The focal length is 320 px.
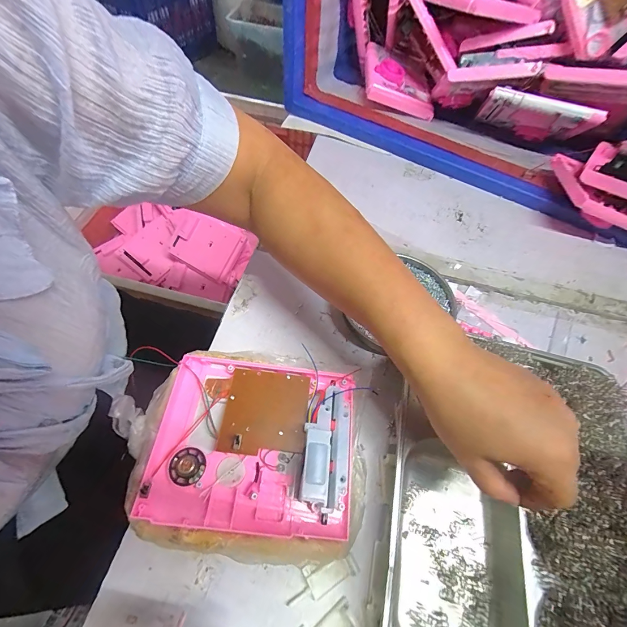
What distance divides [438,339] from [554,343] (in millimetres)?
281

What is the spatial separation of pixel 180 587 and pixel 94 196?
302 mm

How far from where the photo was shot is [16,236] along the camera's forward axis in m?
0.198

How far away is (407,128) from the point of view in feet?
1.877

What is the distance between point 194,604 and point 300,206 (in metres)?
0.318

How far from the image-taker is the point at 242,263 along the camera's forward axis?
0.810 m

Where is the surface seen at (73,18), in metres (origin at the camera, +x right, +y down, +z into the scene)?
(-0.127, -0.157, 0.169)

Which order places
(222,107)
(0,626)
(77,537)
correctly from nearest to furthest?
(222,107) < (77,537) < (0,626)

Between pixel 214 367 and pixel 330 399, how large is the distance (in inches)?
4.66

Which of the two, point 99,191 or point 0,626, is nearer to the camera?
point 99,191

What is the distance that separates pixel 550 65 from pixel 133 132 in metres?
0.618

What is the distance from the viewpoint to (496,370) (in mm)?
207

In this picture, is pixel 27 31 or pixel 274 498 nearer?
pixel 27 31

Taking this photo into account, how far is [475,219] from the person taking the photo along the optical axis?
0.487 meters

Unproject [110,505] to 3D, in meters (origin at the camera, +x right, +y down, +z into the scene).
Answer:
(-0.240, 0.226, 0.375)

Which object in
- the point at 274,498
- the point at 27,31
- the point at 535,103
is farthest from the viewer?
the point at 535,103

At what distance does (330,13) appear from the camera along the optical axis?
54.8cm

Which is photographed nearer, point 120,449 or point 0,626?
point 120,449

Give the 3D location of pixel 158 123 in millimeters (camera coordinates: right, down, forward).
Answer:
(-100, -122, 205)

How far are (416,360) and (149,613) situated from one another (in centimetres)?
27.5

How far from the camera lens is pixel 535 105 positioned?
1.592 ft

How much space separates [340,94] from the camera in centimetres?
61.8

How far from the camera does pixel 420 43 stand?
23.35 inches
